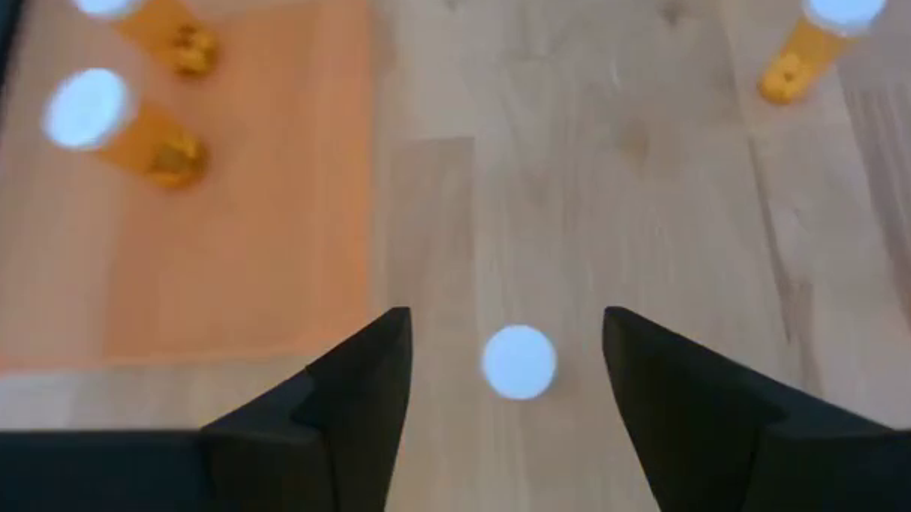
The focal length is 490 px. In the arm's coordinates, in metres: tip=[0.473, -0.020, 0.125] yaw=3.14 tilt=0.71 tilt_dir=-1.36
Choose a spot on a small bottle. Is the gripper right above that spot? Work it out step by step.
Small bottle: pixel (518, 361)
Where the gripper would land: (530, 364)
Gap right in the image ≈ -0.004 m
Gap up in the image ≈ 0.001 m
Image right, in the arm's axes = (cos(yaw), sin(yaw)) = (cos(3.14), sin(3.14)) = (-1.000, 0.002)
Image up, in the arm's axes = (-sin(yaw), cos(yaw)) = (-0.002, -1.000)
Move = gap right × image right + gap up × image up = -0.004 × (-1.000, 0.002) + 0.001 × (-0.002, -1.000) = (0.004, -0.001) m
Goal = tip + move = (0.473, -0.020) + (0.004, -0.001) = (0.477, -0.021) m
Length of the move = √(0.004² + (-0.001)²) = 0.004 m
Lined up (within 0.02 m)? 0.004 < 0.02, so yes
